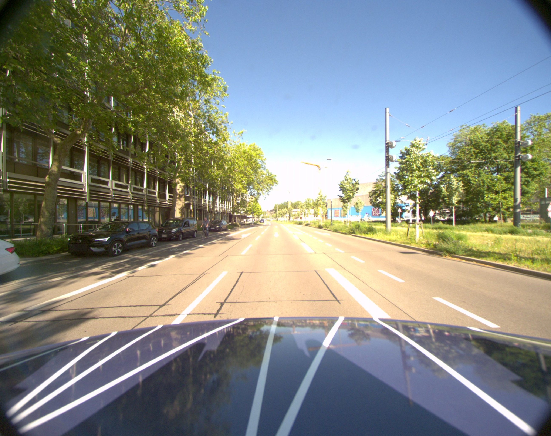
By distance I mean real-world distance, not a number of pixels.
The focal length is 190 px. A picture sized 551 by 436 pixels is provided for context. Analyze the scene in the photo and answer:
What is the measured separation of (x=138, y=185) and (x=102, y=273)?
84.5 feet

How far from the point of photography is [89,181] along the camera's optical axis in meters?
16.6

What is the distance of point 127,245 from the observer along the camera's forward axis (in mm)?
9755

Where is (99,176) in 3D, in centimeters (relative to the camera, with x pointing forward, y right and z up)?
(1888, -1724, 426)

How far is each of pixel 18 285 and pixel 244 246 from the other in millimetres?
8320

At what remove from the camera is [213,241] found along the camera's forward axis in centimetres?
1521

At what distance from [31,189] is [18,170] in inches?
67.2

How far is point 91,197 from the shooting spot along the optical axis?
17899mm

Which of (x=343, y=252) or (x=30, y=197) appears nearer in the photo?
(x=343, y=252)

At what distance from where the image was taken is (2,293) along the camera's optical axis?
506 cm

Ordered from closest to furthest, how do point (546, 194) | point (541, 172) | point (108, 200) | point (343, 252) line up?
point (343, 252)
point (108, 200)
point (541, 172)
point (546, 194)

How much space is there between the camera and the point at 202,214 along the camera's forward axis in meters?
39.0

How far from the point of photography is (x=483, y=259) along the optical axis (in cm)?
651

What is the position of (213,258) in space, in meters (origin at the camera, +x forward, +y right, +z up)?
(8.64, -2.80, -1.69)

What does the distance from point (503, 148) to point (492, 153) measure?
225cm

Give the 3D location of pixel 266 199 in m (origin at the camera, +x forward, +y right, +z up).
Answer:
(41.53, -2.11, 4.37)

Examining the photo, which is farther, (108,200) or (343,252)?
(108,200)

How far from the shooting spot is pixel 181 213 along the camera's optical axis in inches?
1230

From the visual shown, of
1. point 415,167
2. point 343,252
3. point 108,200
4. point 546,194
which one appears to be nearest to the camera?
point 343,252

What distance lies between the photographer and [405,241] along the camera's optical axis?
34.7 ft

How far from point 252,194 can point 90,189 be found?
2510 centimetres

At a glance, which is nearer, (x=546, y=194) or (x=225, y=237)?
(x=225, y=237)

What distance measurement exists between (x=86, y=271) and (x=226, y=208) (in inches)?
1879
